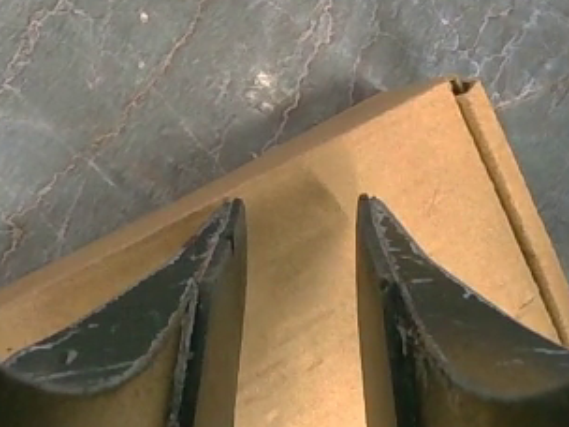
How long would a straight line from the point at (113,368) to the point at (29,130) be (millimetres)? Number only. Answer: 131
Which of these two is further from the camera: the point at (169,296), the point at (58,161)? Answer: point at (58,161)
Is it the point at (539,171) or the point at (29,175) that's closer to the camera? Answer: point at (29,175)
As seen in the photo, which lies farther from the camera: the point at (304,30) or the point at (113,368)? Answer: point at (304,30)
